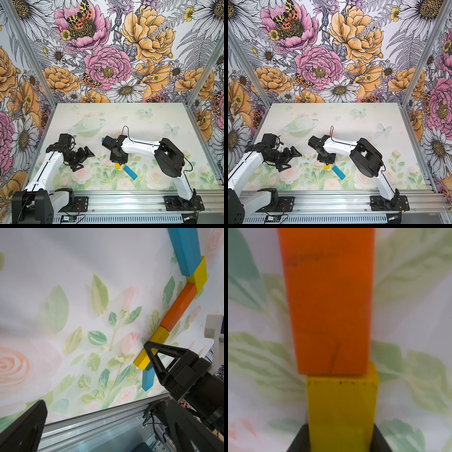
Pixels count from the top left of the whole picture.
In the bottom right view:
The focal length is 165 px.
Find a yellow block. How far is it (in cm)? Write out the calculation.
Pixel: (342, 411)
Edges: (308, 419), (374, 419)
Span in pixels = 374 - 308 = 66 px
True span: about 3.0 cm
Distance from the camera = focal length * true span / span in pixels = 165 * 3.0 / 66 = 7.5 cm
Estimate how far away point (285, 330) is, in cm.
7.4
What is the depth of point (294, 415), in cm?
9.2
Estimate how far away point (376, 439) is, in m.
0.077
